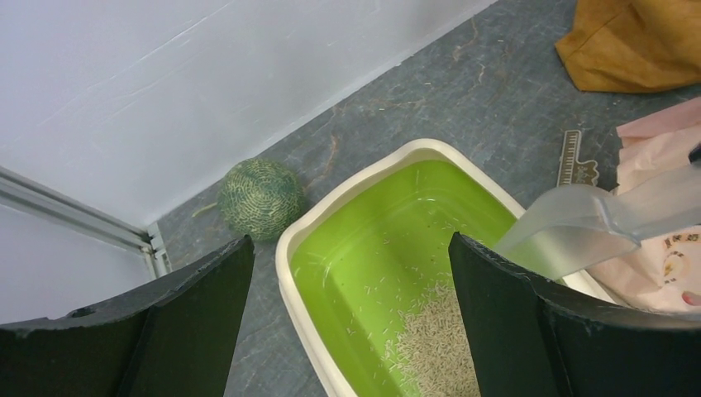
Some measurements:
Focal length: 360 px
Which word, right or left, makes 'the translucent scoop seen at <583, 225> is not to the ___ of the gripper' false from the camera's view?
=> right
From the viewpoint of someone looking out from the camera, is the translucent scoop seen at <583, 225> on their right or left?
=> right
